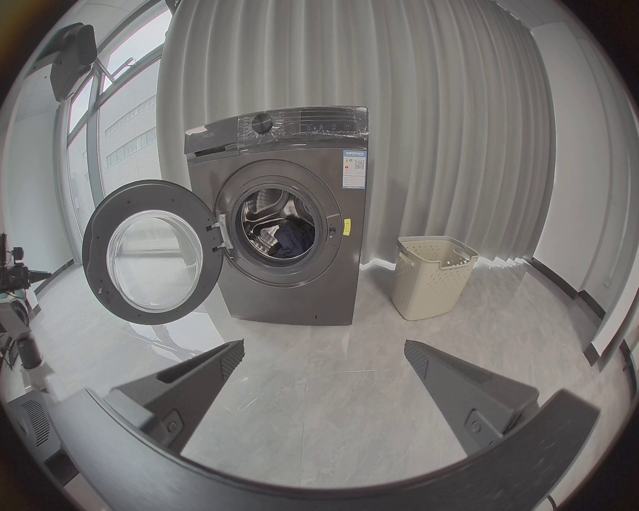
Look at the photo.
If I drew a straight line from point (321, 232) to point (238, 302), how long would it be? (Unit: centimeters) Approximately 50 centimeters
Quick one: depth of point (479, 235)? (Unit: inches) Approximately 43 inches
